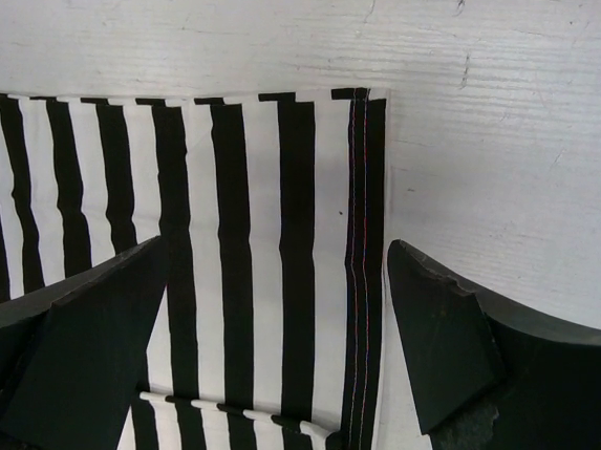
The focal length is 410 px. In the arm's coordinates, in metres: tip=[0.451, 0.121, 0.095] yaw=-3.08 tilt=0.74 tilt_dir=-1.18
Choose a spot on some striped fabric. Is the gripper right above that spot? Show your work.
Striped fabric: pixel (259, 188)
Spot straight below the gripper: (322, 209)
Gap right in the picture ~ -0.036 m
Gap up in the picture ~ 0.010 m
Picture right, in the arm's axes = (cos(yaw), sin(yaw)) = (cos(-3.08), sin(-3.08)) = (-0.998, -0.062)
Picture up, in the arm's axes = (-sin(yaw), cos(yaw)) = (0.062, -0.998)
Move = gap right * picture right + gap up * picture up = -0.036 * (-0.998, -0.062) + 0.010 * (0.062, -0.998) = (0.037, -0.008) m
Target = tip + move = (0.451, 0.121) + (0.037, -0.008) = (0.488, 0.113) m
Distance to move = sqrt(0.037**2 + (-0.008)**2) = 0.038 m
Lined up (within 0.02 m)? 0.038 >= 0.02, so no
